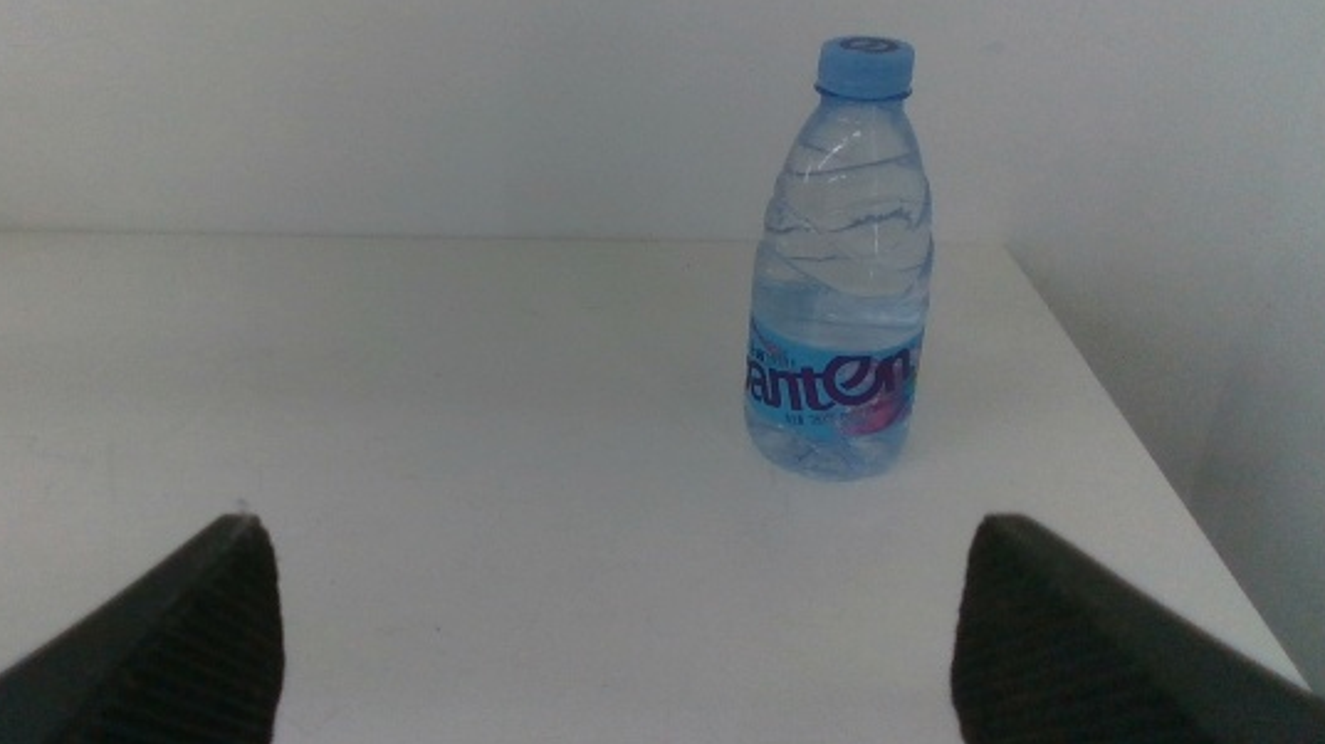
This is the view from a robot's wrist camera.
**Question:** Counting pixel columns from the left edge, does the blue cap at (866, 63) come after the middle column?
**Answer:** yes

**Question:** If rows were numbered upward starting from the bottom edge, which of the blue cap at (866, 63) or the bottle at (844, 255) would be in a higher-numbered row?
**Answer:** the blue cap

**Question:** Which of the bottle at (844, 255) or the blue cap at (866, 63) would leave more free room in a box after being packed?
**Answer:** the blue cap

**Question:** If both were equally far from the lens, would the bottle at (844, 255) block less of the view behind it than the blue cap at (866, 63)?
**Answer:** no

